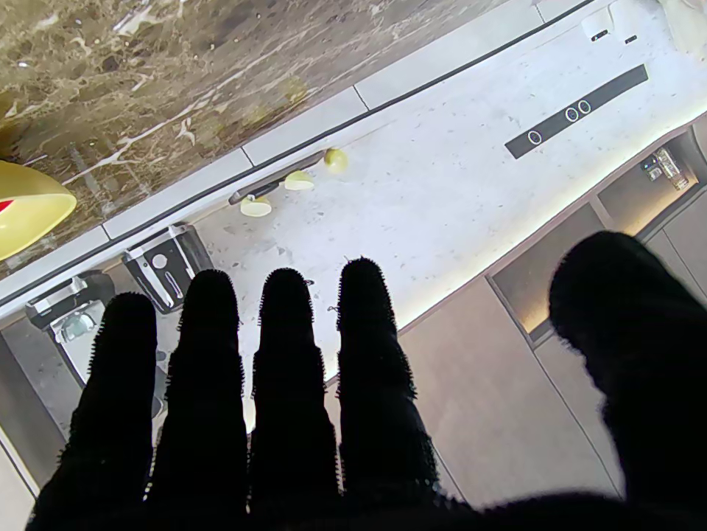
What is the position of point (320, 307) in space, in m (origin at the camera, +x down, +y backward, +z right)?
(0.063, -0.614, -0.052)

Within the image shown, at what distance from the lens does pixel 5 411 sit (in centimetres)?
46.8

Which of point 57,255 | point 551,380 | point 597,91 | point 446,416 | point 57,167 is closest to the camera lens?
point 57,167

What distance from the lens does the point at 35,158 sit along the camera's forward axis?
9.31 inches

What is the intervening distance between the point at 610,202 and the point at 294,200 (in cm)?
62.0

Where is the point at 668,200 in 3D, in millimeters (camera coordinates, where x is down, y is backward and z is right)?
(-131, -890, 623)

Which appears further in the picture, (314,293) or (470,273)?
(470,273)

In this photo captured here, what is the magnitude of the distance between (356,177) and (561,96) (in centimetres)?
47.8

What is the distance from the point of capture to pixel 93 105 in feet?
0.73

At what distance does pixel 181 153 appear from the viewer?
39.6cm

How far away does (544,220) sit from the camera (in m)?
0.78

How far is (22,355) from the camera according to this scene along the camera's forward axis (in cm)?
48.6

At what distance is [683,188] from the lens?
2.976 feet

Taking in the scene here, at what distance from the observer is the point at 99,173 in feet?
1.05

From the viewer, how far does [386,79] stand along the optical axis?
733mm

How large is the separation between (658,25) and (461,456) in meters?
1.02

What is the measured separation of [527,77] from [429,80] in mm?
214

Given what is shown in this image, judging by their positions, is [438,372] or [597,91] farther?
[597,91]

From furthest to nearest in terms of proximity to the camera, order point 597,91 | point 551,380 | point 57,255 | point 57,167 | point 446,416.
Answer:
point 597,91
point 551,380
point 446,416
point 57,255
point 57,167

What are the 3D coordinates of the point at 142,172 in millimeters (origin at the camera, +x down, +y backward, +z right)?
(-94, -377, -211)

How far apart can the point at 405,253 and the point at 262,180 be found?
26.0 centimetres

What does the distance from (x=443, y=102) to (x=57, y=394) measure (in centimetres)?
78.4

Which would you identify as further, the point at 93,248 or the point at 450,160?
the point at 450,160
